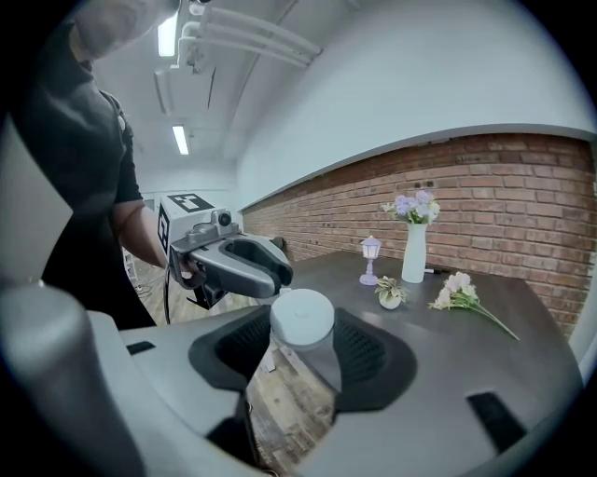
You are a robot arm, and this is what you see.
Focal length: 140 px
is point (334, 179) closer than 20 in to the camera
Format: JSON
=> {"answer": false}
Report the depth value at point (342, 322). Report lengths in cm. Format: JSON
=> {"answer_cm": 7.9}
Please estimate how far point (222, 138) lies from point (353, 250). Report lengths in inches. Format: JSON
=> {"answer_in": 142.6}
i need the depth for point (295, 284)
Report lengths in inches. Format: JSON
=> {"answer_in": 22.2}
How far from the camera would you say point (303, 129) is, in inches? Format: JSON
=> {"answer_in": 45.4}
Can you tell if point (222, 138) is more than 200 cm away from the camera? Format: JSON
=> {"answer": true}
